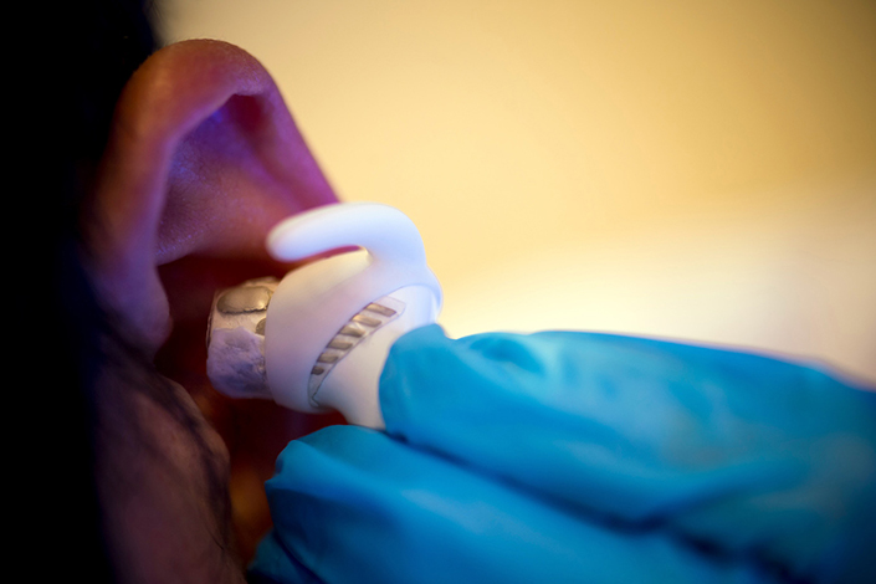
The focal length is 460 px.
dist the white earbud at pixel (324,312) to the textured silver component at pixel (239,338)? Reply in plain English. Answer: The real-world distance between the white earbud at pixel (324,312) and the textured silver component at pixel (239,338) is approximately 10 mm.
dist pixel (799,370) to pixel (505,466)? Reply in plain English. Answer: The real-world distance between pixel (799,370) and pixel (505,466) is approximately 26 mm.
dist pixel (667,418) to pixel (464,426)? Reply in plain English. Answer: The real-world distance between pixel (667,418) and pixel (464,426) is approximately 17 mm.
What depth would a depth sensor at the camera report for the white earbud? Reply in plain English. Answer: Looking through the camera, the white earbud is about 47 mm away.
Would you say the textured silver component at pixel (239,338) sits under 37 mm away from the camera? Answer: No
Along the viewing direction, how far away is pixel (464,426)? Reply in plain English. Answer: From the look of it, pixel (464,426) is 41 mm from the camera.
